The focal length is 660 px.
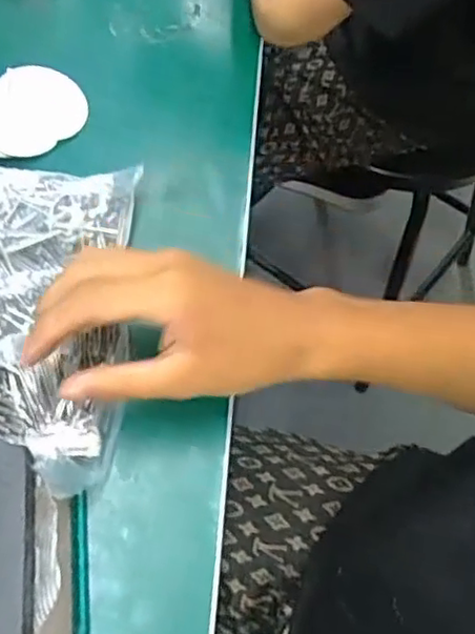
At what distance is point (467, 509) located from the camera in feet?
1.33

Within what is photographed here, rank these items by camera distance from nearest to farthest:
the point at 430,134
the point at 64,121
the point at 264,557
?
the point at 64,121
the point at 264,557
the point at 430,134

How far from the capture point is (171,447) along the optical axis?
1.180ft

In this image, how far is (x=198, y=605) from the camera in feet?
1.07

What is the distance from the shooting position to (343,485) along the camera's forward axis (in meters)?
0.52

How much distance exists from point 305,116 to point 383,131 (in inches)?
4.16

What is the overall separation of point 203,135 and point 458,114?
0.39m

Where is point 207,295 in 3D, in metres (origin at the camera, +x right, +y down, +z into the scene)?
(-0.015, -0.010, 0.315)

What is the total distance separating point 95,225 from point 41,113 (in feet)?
0.38

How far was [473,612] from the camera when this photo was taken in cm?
32.9

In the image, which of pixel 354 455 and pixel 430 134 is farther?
pixel 430 134

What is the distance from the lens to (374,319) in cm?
35.7

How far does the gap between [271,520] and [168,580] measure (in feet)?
0.61

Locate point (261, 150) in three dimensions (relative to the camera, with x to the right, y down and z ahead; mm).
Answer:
(25, -193, 772)

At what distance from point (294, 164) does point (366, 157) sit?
0.10 m

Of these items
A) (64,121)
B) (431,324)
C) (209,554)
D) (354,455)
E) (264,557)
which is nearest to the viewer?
(209,554)

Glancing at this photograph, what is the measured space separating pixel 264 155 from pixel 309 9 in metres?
0.29

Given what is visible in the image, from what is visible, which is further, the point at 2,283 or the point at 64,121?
the point at 64,121

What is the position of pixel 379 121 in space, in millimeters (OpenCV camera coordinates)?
(166, -232, 803)

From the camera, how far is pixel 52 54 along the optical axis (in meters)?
0.52

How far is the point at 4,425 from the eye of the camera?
33.5 cm

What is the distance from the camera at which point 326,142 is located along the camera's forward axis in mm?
794

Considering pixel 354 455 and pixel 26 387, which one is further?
pixel 354 455
